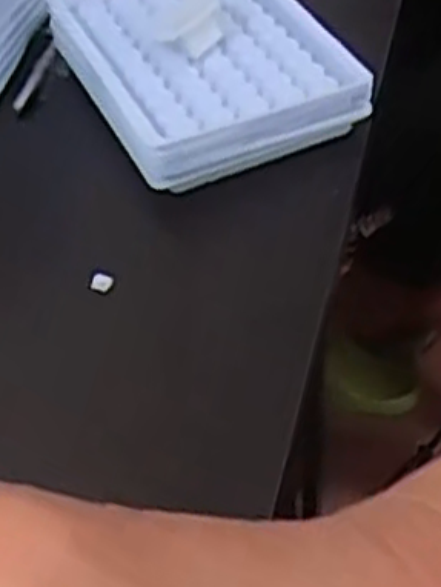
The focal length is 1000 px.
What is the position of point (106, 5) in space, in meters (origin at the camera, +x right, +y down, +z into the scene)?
(-0.051, -0.127, 0.462)

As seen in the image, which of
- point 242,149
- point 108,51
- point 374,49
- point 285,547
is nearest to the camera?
point 285,547

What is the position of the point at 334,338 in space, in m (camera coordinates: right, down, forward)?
(0.147, 0.059, 1.288)

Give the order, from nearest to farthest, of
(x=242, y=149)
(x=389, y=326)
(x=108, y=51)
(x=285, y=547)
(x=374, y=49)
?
(x=285, y=547) → (x=242, y=149) → (x=108, y=51) → (x=374, y=49) → (x=389, y=326)

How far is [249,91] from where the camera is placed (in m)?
0.40

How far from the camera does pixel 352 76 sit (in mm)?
403

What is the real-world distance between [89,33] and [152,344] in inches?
5.61

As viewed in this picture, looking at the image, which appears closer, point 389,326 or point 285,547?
point 285,547

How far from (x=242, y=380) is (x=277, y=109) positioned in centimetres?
14.0

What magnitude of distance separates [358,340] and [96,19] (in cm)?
90.6

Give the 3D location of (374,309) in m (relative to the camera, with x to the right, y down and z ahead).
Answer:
(0.198, 0.021, 1.291)

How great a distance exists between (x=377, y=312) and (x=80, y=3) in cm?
88.5

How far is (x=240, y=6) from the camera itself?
1.487 feet

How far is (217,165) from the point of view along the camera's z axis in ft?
1.29

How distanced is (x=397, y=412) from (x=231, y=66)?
34.39 inches

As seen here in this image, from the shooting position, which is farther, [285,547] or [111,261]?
[111,261]

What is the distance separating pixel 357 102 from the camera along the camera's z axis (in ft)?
1.32

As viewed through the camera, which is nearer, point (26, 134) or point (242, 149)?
point (242, 149)

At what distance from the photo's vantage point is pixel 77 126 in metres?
0.45

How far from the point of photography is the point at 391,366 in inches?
51.34

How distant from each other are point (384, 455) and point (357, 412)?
71 mm

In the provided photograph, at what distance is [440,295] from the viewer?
1.27 m

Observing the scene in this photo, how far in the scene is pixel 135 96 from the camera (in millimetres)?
417
